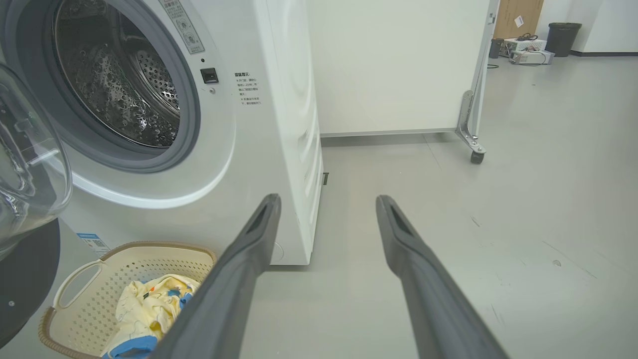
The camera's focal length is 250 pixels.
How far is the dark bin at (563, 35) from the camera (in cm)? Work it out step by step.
Actual size ≈ 29.1 cm
Edge pixels: (560, 56), (565, 23)
Size in the image = √((565 - 560)² + (56 - 23)²) = 33 px
Depth = focal length × actual size / size in the image = 250 × 29.1 / 33 = 220.5 cm
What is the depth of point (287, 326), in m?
0.52
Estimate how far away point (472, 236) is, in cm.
66.9
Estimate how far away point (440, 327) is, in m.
0.06
